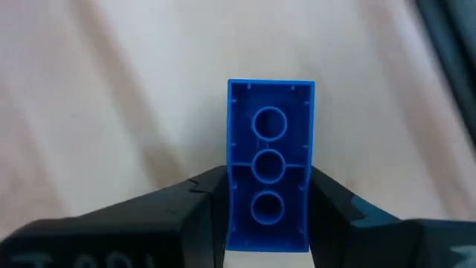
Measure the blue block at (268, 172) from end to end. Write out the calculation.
Real size ≈ 5.8 cm
Endpoints: (266, 251), (271, 81)
Apparent size = √((271 - 266)² + (251 - 81)²) = 170 px
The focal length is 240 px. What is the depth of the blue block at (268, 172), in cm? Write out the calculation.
Distance from the camera = focal length · real size / apparent size = 240 · 5.8 / 170 = 8.2 cm
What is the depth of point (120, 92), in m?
0.110
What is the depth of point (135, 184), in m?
0.112
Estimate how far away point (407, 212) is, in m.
0.107
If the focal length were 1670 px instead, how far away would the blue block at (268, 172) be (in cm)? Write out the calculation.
Distance from the camera = focal length · real size / apparent size = 1670 · 5.8 / 170 = 57.0 cm
